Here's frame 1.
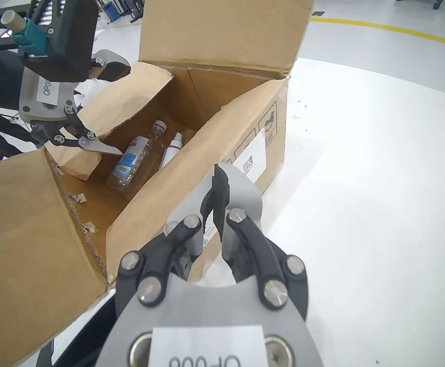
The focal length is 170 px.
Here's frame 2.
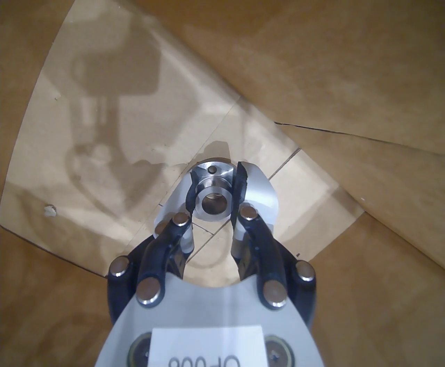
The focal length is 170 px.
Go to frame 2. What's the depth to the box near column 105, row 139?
111 millimeters
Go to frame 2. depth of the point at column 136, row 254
75 millimeters
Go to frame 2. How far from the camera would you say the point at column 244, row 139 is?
117 millimeters
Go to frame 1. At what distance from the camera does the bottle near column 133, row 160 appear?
321 millimeters
